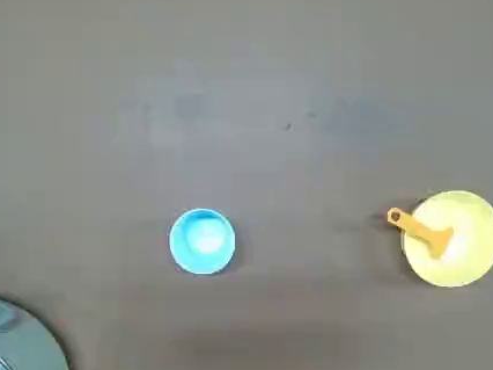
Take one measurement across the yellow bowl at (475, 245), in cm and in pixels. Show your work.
Actual span ≈ 12.1 cm
Edges: (432, 284), (474, 193)
Span in pixels = √((474 − 432)² + (284 − 193)²) = 100 px
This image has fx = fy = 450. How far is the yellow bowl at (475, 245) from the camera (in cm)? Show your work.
Distance from the camera = focal length × actual span / span in pixels = 450 × 12.1 / 100 = 54.5 cm
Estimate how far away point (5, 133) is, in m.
0.593
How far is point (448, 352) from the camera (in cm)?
61.0
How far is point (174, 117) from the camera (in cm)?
58.2
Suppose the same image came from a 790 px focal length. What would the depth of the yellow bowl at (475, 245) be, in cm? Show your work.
Distance from the camera = focal length × actual span / span in pixels = 790 × 12.1 / 100 = 95.6 cm
